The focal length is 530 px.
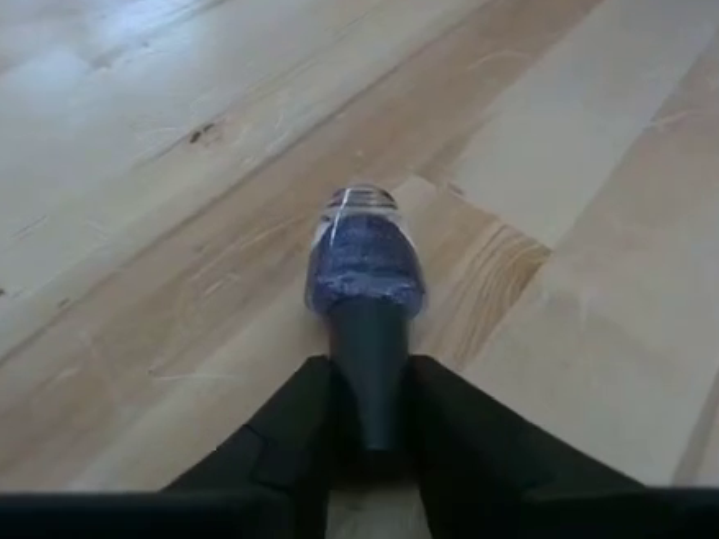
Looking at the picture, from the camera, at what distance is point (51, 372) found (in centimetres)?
8.9

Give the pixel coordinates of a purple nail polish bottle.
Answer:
(364, 274)

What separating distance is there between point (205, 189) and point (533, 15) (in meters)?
0.112

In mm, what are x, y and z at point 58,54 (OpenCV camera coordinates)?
(-79, -57, 135)

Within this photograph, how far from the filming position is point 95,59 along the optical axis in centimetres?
13.5

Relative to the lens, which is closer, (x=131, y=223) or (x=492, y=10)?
(x=131, y=223)

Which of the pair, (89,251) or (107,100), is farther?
(107,100)

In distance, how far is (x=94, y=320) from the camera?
0.095 m

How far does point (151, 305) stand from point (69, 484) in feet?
0.109

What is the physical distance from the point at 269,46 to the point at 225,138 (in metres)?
0.037

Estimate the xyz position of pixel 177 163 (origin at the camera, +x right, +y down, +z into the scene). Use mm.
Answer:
(-41, -24, 118)

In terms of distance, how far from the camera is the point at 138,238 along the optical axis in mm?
106

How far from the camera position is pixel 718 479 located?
0.089 meters

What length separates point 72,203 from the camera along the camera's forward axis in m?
0.109

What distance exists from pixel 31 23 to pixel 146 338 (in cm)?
10.7

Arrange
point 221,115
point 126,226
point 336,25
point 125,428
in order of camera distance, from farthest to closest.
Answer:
point 336,25 → point 221,115 → point 126,226 → point 125,428

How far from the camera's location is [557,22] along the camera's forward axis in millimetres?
158

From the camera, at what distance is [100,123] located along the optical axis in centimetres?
12.2
